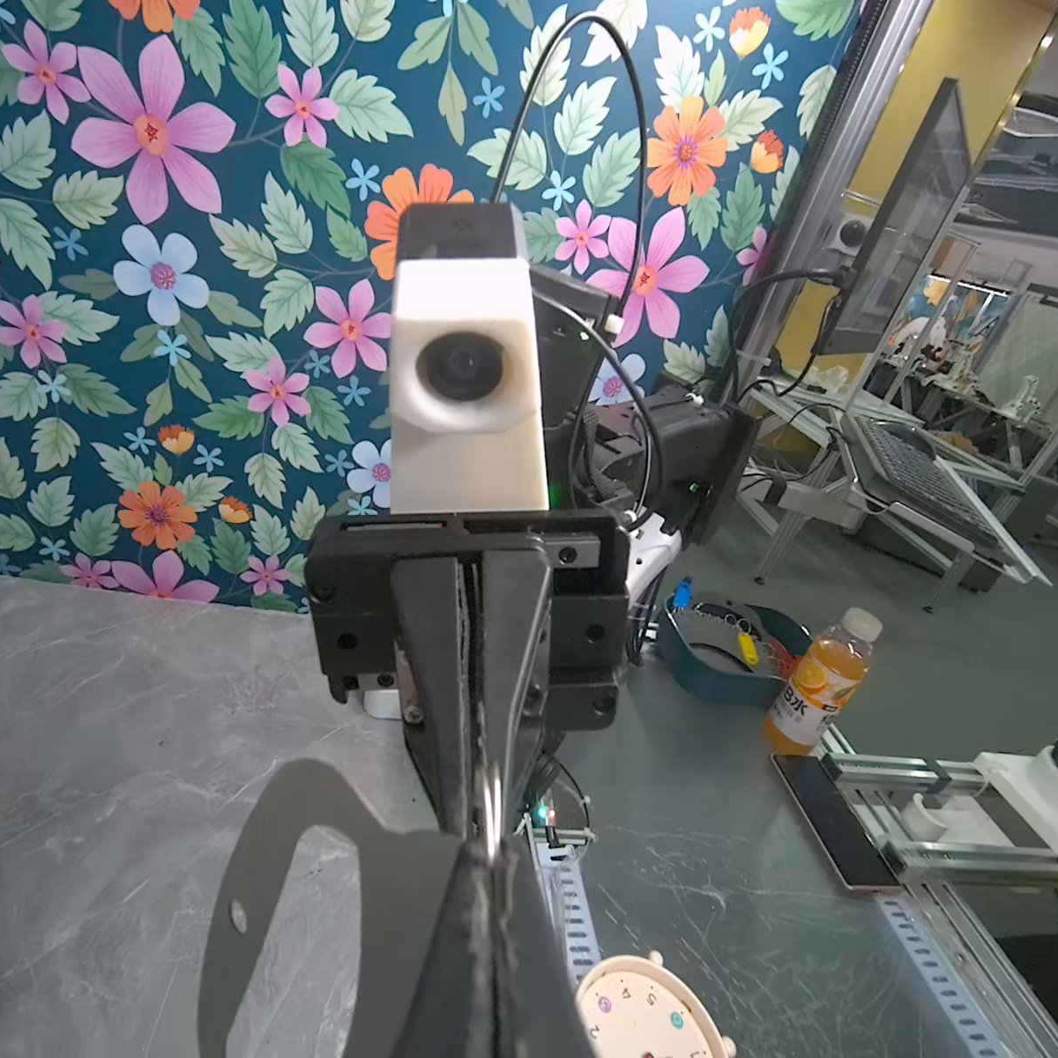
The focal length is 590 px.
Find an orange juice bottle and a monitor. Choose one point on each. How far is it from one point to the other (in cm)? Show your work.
Orange juice bottle: at (834, 666), depth: about 71.4 cm
Monitor: at (928, 156), depth: about 50.6 cm
Gap across the image: about 45.5 cm
Depth gap = 71.4 - 50.6 = 20.8 cm
Total distance = sqrt(gap across the image^2 + depth gap^2) = sqrt(45.5^2 + 20.8^2) = 50.0 cm
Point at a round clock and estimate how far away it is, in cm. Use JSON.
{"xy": [640, 1008], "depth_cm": 45.2}
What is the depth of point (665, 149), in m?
0.60
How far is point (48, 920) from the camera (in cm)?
42.2
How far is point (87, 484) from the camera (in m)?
0.70
